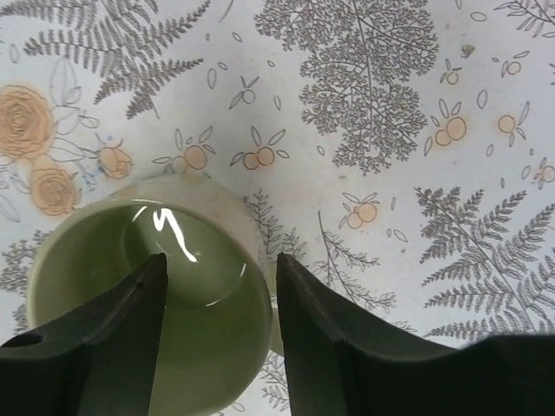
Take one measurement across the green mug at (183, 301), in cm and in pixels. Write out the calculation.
Physical size ≈ 8.1 cm
Opposite edges: (74, 213), (261, 364)
Apparent size = √((261 - 74)² + (364 - 213)²) = 240 px
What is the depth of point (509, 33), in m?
0.196
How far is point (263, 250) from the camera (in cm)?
22.7
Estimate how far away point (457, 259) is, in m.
0.219
